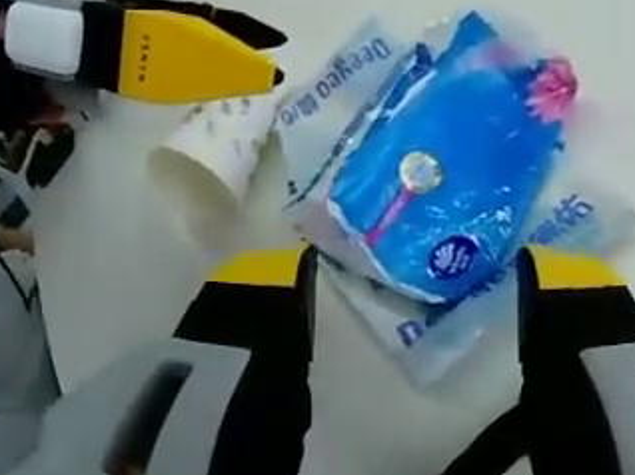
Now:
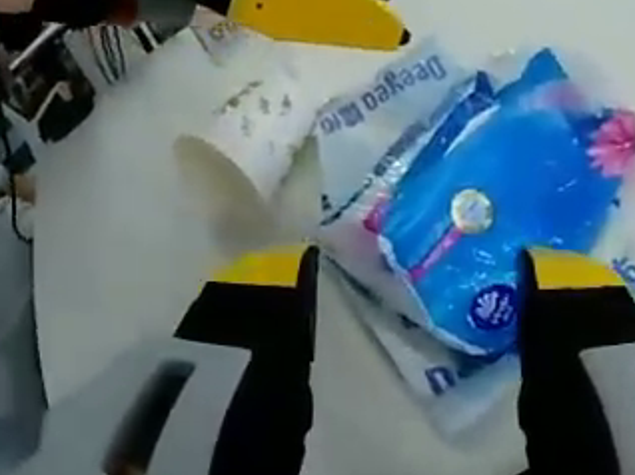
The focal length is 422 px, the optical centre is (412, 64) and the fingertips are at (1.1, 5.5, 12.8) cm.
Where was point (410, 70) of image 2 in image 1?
[357, 54]
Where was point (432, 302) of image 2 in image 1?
[392, 260]
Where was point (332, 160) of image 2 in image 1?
[294, 149]
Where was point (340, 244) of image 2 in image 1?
[306, 221]
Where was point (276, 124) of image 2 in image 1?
[239, 123]
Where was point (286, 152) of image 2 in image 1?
[251, 148]
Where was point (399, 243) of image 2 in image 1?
[350, 207]
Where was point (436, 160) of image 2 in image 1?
[379, 129]
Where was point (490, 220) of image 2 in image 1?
[439, 178]
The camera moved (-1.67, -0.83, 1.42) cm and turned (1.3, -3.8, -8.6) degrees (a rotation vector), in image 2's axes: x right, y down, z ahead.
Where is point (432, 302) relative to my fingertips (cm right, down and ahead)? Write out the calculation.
Match in image 1: (392, 260)
Lens distortion: too large to triangulate
Depth by eye: about 13.7 cm
Right of the camera: about 0.7 cm
Down from the camera: about 8.7 cm
Offset = (right, down, depth) - fingertips = (0.7, 8.7, 13.7) - (1.1, 5.5, 12.8) = (-0.4, 3.2, 0.9) cm
Between the fingers? no
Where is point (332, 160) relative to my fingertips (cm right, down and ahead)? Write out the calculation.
Match in image 1: (294, 149)
Lens distortion: too large to triangulate
Depth by eye: about 24.2 cm
Right of the camera: about -4.7 cm
Down from the camera: about 5.7 cm
Offset = (right, down, depth) - fingertips = (-4.7, 5.7, 24.2) - (1.1, 5.5, 12.8) = (-5.8, 0.2, 11.4) cm
Between the fingers? no
